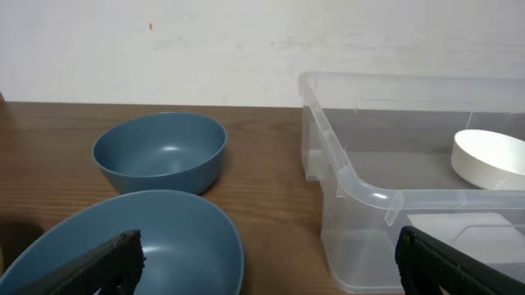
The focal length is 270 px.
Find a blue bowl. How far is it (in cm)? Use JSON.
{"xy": [157, 152], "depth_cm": 40.6}
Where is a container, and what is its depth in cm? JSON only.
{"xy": [383, 121], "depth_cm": 42.0}
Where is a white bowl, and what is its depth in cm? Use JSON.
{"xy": [487, 152], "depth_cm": 39.6}
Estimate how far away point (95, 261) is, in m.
0.07
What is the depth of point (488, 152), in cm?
39.6
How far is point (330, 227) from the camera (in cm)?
25.1
